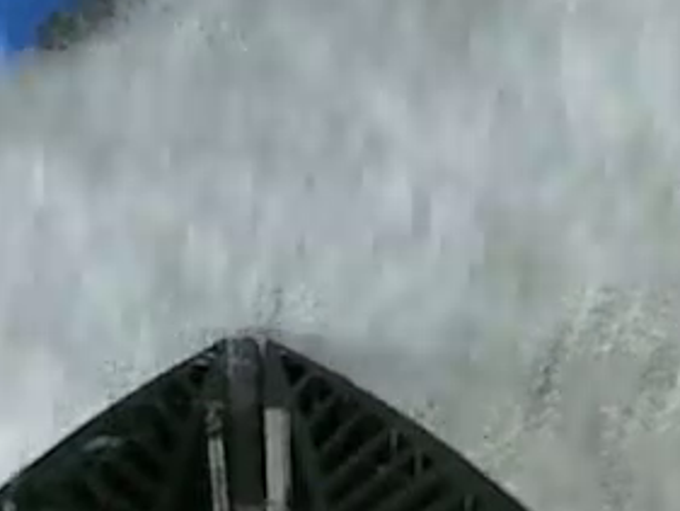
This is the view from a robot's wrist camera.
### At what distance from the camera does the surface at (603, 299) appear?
13.3 cm

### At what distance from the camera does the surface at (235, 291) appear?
13.1 cm

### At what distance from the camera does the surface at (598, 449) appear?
13.7 cm

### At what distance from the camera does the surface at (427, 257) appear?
13.1 cm

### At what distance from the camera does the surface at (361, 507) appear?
10.0 cm

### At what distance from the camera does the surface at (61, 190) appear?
12.8 cm

